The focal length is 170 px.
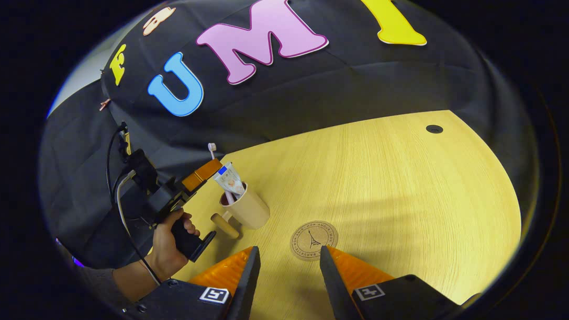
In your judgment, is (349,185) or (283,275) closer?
(283,275)

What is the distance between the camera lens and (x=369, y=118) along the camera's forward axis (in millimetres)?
529

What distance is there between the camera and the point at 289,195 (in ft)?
1.364

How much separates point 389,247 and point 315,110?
1.711ft

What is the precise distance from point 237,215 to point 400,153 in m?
0.416

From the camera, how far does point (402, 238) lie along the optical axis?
0.184 m

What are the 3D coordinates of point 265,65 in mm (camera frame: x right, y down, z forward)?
(-61, -354, 464)

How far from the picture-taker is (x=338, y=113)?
1.809ft

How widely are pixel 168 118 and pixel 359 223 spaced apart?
0.944 m

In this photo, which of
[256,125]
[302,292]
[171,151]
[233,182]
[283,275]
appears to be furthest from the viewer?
[171,151]

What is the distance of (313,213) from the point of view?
32.7cm

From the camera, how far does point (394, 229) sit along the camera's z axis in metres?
0.205

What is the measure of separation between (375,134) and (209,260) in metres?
0.623

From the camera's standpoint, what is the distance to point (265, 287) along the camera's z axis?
0.215 meters

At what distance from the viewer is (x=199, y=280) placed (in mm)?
75

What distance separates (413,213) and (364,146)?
263mm

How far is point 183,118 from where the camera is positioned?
2.272 feet

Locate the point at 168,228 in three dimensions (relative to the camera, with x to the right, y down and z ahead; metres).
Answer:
(-0.185, 0.117, 0.196)

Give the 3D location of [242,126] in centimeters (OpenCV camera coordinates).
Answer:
(-17.8, -16.4, 69.1)

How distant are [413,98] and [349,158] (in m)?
0.348

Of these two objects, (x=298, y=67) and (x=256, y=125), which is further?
(x=256, y=125)

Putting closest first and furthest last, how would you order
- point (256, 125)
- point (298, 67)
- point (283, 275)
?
point (283, 275)
point (298, 67)
point (256, 125)

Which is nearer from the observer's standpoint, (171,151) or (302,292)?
(302,292)
